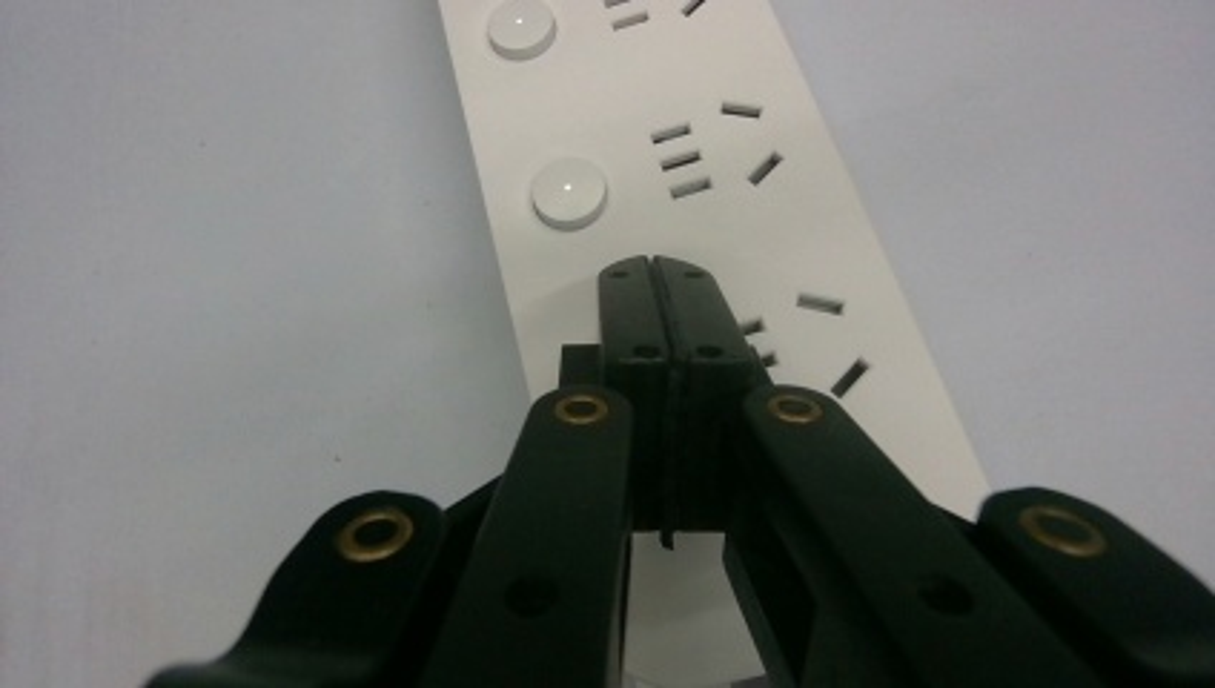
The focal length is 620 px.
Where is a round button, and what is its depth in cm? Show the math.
Pixel: (568, 190)
Edges: (531, 194), (606, 194)
Size in the image = 606 - 531 = 75 px
Physical size ≈ 1.5 cm
Distance = focal length · physical size / size in the image = 620 · 1.5 / 75 = 12.4 cm
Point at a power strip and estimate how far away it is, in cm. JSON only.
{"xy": [674, 159], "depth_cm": 13.1}
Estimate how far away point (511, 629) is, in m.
0.048
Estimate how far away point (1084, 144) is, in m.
0.153
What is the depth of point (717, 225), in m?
0.125
